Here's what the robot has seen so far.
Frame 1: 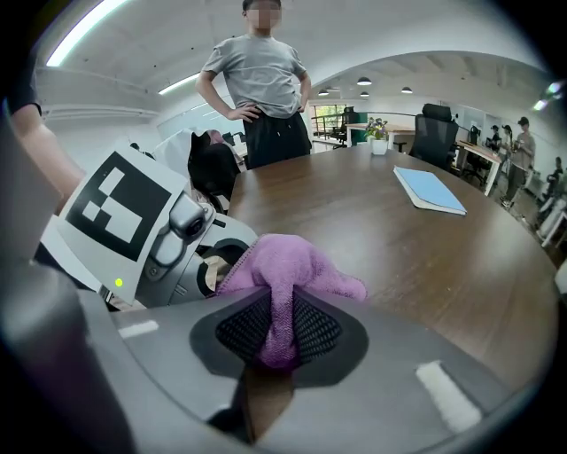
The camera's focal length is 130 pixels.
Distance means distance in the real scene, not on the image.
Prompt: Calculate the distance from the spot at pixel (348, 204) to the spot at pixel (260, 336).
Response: 273 mm

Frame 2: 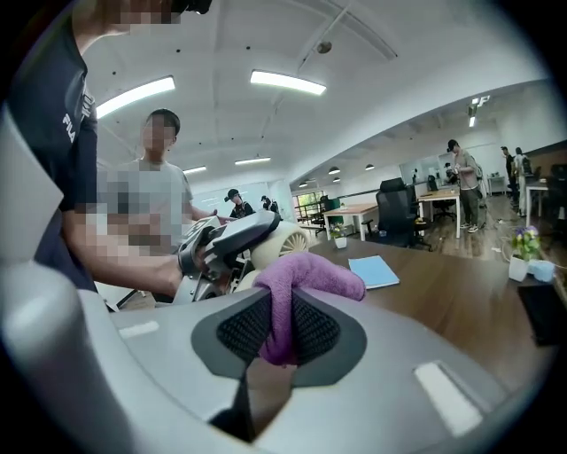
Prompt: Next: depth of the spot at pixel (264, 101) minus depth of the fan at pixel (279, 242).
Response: 2417 mm

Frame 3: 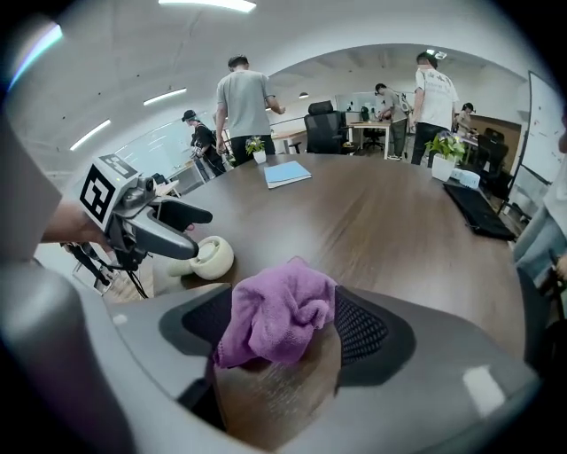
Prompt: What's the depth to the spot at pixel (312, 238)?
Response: 225 mm

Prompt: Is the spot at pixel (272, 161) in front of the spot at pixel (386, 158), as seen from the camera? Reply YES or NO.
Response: YES

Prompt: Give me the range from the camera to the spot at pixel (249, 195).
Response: 422 mm

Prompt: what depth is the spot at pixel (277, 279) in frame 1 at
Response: 99 mm

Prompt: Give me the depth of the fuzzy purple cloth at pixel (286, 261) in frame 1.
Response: 106 mm

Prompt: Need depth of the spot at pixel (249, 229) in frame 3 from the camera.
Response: 287 mm

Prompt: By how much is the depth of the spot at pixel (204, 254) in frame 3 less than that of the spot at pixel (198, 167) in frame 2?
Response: 3306 mm

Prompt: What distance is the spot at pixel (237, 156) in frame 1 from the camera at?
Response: 723 mm

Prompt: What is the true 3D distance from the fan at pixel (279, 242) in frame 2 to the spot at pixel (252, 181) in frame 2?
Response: 5581 mm

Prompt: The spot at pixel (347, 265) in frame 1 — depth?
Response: 169 mm

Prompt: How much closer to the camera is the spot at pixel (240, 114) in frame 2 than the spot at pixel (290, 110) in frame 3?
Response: 2043 mm

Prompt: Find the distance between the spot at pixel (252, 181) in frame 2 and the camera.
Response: 5297 mm

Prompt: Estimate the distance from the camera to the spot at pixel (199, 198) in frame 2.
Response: 4700 mm

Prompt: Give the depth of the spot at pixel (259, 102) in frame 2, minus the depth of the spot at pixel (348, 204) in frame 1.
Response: 2300 mm

